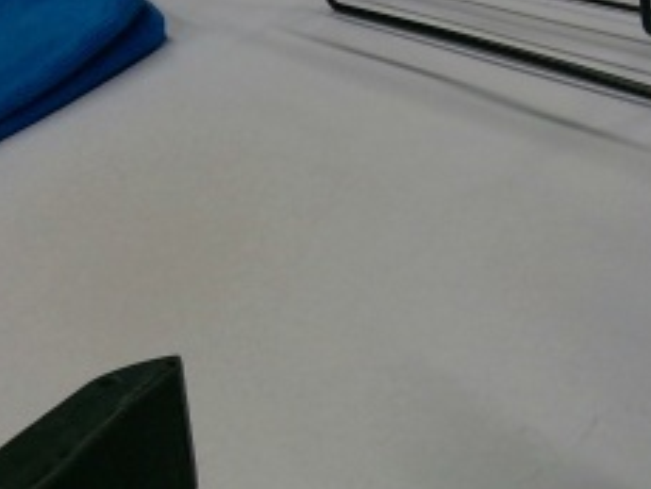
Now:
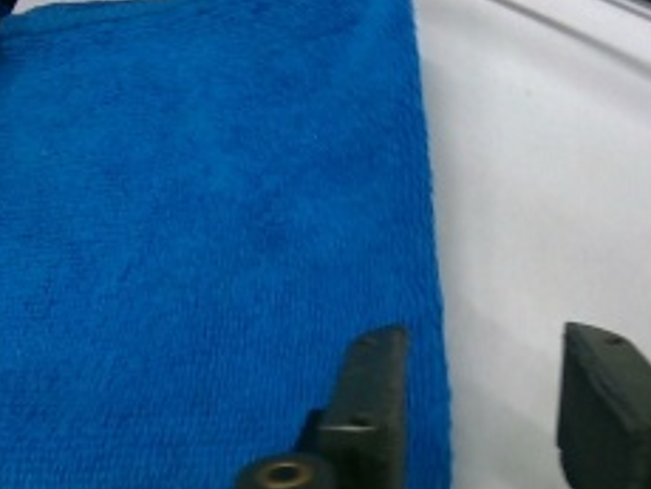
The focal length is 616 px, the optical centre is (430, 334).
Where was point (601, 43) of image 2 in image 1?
[460, 82]
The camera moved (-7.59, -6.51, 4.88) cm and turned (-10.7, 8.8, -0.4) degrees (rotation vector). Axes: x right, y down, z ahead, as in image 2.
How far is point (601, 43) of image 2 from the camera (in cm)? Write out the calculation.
In image 1: (460, 82)
Lens distortion: small
Corrected for the turn = (460, 82) rotated by (10.7, -8.8, 0.4) degrees = (365, -67)
Parallax in x = 365 − 601 = -236 px
Pixels from centre = 365 − 430 = -65 px
Depth = (focal length × move right − pixels from centre × move ahead) ÷ parallax = (616 × (-7.59) − (-65) × 4.88) ÷ (-236) = (-4675.44 − (-317.2)) ÷ (-236) = -4358.24 ÷ (-236) = 18.5 cm
